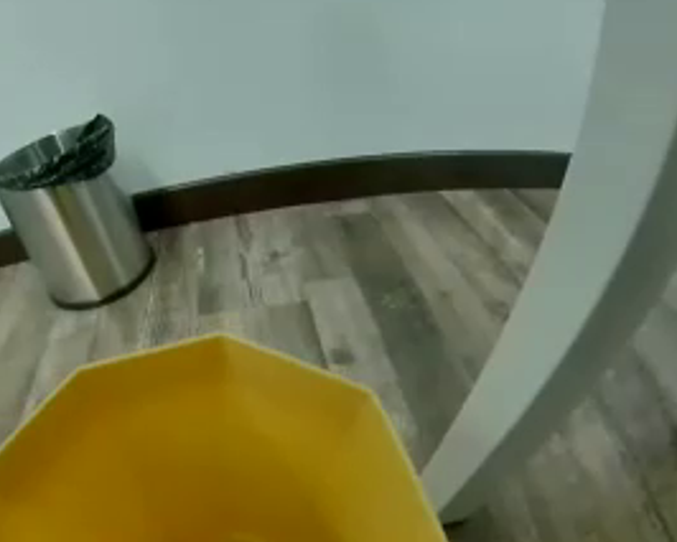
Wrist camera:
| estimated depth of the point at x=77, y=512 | 17.1cm |
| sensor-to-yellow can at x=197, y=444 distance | 22.8cm |
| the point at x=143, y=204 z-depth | 80.8cm |
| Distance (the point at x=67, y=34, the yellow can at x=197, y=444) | 79.1cm |
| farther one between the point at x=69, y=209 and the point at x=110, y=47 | the point at x=110, y=47 |
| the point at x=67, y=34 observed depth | 57.9cm |
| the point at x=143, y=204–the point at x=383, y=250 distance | 53.4cm |
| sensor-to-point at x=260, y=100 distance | 78.2cm |
